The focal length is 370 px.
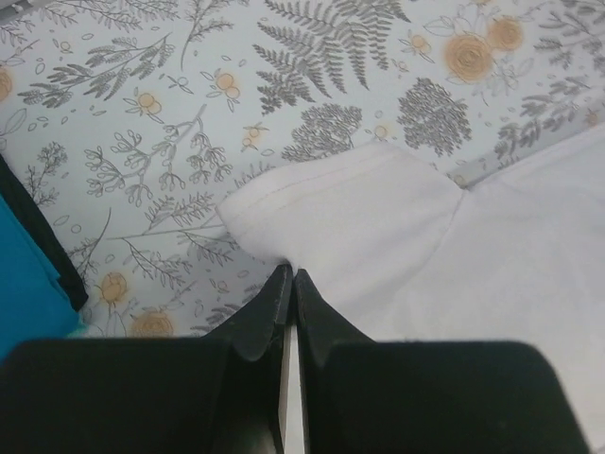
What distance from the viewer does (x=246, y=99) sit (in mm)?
271

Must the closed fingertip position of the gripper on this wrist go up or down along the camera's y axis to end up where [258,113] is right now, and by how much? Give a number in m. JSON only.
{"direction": "up", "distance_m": 0.103}

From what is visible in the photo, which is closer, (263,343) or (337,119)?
(263,343)

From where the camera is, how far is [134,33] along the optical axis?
0.264m

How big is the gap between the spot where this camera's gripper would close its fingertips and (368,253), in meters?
0.102

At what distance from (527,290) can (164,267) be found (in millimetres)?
271

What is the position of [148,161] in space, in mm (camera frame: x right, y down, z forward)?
(-103, -49, 260)

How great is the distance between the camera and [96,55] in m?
0.260

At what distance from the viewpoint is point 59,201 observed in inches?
9.90

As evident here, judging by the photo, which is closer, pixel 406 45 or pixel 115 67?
pixel 115 67

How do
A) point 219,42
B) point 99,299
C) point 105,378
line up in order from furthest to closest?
point 219,42, point 99,299, point 105,378

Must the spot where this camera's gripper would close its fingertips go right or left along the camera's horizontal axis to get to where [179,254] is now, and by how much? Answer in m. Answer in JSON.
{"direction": "left", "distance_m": 0.080}

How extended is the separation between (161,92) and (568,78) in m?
0.327

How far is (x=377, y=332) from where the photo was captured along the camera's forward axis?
264 mm

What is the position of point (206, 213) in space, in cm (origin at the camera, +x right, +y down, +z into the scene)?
(-6.3, -1.2, 26.3)

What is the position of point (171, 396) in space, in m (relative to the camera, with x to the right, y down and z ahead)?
(-0.010, 0.014, 0.031)

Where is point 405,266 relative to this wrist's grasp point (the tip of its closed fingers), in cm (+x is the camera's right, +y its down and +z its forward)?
(7.9, 0.7, 11.3)

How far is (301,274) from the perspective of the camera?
13.3 cm

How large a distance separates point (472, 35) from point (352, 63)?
0.105 m

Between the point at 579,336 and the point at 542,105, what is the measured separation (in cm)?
18.5

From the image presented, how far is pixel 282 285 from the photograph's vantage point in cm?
12.0

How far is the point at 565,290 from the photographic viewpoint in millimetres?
283

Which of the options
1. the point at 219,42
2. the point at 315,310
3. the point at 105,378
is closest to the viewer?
the point at 105,378

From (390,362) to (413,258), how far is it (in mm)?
245

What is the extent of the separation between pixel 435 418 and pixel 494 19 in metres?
0.362

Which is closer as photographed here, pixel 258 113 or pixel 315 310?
pixel 315 310

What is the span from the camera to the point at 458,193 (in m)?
0.279
